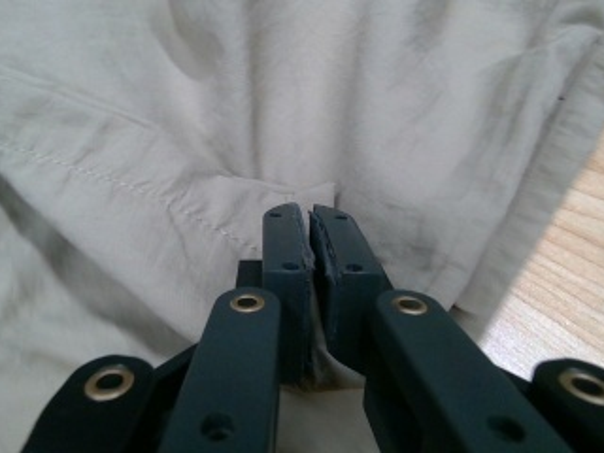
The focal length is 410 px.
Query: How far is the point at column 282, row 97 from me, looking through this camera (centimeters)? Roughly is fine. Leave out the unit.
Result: 16
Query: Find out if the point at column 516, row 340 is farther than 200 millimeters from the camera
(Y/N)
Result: N.
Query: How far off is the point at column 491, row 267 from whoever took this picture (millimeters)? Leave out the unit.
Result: 113
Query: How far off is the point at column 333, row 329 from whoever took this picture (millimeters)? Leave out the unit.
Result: 81
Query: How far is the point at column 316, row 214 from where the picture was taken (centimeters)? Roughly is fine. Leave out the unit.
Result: 11
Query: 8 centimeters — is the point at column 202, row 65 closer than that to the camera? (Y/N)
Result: N.
